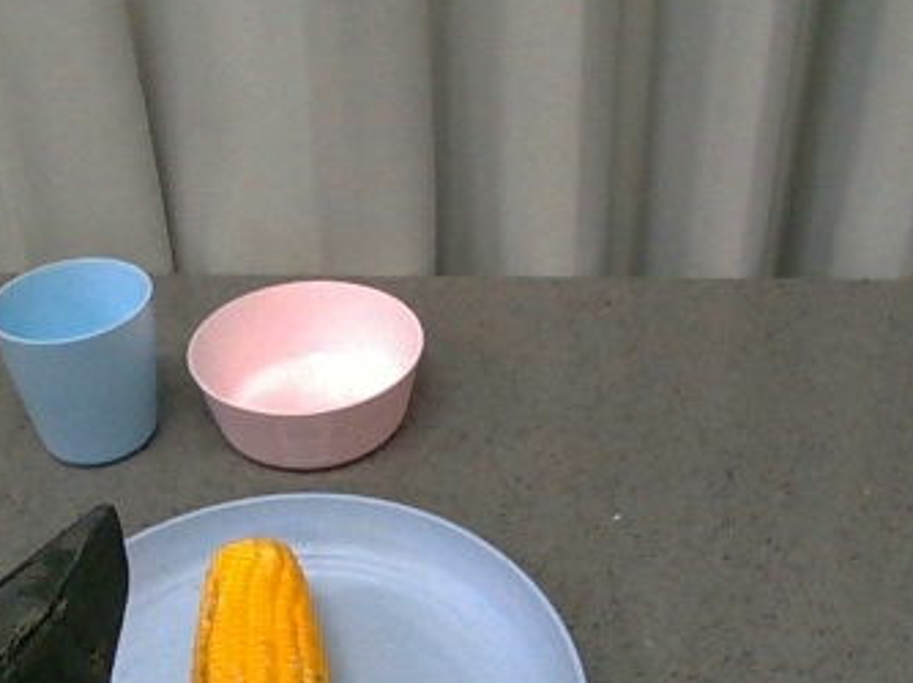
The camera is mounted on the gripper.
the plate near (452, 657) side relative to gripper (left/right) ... left
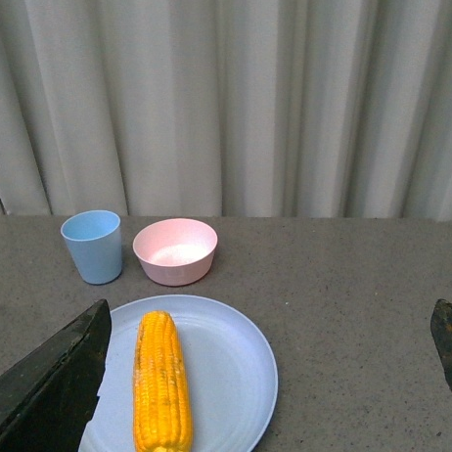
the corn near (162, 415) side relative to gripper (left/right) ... left
